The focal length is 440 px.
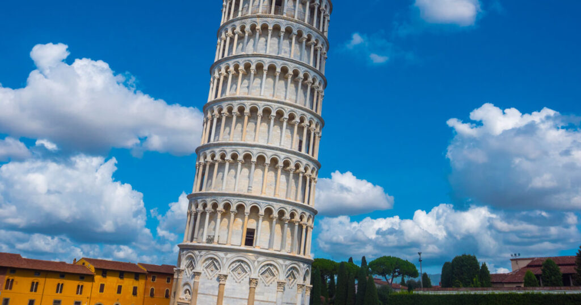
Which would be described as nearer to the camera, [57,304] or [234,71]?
[234,71]

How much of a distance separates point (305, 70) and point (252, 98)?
5.68 m

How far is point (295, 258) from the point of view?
33719mm

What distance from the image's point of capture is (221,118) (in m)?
37.3

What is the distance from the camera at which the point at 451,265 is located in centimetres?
6619

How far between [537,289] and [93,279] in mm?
53175

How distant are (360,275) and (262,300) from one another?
32251 mm

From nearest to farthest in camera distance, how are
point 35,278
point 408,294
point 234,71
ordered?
point 234,71 → point 408,294 → point 35,278

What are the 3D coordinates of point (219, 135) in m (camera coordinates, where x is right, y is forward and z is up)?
(-5.99, 36.78, 1.41)

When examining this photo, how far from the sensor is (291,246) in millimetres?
34594

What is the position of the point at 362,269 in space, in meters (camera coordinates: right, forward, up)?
(10.27, 62.06, -16.56)

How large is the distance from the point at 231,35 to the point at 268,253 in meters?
19.6

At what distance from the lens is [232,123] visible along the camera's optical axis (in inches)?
1409

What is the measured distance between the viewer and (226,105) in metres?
36.5

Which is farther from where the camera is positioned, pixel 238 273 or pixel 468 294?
pixel 468 294

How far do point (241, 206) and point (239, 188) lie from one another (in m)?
1.47

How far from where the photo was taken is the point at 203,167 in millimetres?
36469

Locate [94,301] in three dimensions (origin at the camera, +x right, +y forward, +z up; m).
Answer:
(-26.54, 59.16, -20.24)

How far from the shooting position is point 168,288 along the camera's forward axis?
220 feet

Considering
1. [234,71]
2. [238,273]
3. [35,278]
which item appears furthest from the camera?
[35,278]

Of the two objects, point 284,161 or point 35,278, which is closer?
point 284,161

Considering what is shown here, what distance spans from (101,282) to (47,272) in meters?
7.52

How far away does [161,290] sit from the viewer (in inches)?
2611
